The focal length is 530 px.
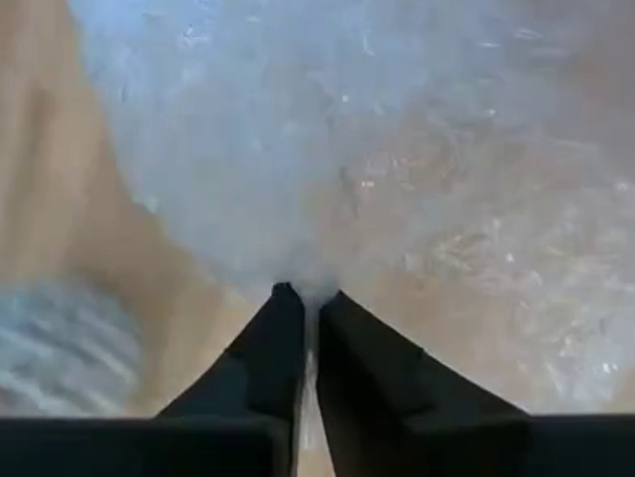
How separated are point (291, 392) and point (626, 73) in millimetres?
176

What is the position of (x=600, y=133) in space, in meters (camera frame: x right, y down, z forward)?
(0.096, -0.036, 0.186)

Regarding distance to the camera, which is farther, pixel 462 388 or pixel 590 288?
pixel 590 288

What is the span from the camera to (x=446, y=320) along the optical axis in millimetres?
203

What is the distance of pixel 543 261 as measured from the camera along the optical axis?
0.633ft

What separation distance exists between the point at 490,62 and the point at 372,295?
0.097 m

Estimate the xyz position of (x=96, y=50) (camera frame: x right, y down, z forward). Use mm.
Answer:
(-106, -90, 239)

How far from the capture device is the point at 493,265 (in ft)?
0.648

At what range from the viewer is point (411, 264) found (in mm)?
206

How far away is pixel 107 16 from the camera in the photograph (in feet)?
0.774

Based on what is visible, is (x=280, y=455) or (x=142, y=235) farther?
(x=142, y=235)

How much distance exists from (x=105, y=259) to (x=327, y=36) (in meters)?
0.144

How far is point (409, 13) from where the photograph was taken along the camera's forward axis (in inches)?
7.92

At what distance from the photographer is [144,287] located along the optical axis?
0.240 m

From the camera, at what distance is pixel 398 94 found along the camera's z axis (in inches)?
8.05

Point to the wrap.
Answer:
(304, 277)

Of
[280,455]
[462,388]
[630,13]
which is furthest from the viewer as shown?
[630,13]

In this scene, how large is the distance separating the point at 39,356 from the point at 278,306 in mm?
218
